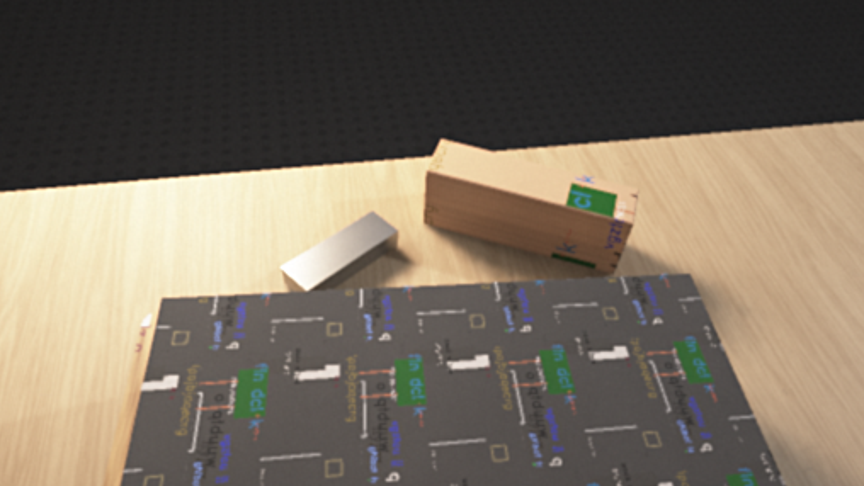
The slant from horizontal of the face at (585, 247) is 90°.
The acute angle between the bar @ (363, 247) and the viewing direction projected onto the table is 42°.
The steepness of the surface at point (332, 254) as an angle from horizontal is 0°.
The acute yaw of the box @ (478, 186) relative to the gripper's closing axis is 15°.
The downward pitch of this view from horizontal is 47°.
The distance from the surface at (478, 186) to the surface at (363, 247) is 7.8 cm.
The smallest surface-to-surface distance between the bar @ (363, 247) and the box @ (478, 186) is 2.6 cm.
